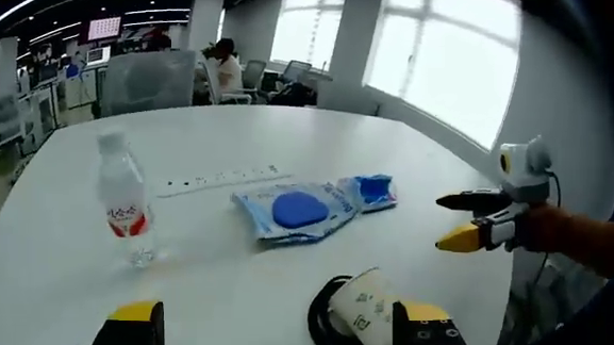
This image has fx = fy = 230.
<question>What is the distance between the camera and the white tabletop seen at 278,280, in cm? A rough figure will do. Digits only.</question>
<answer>29</answer>
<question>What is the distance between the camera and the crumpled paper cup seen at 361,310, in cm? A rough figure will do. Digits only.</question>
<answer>21</answer>
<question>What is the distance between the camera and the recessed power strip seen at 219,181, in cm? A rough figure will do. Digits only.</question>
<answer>44</answer>
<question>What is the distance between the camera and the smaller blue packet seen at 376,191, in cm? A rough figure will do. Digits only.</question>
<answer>48</answer>
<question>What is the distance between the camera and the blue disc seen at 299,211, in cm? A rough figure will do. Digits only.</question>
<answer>38</answer>
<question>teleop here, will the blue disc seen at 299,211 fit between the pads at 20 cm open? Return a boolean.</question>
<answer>true</answer>
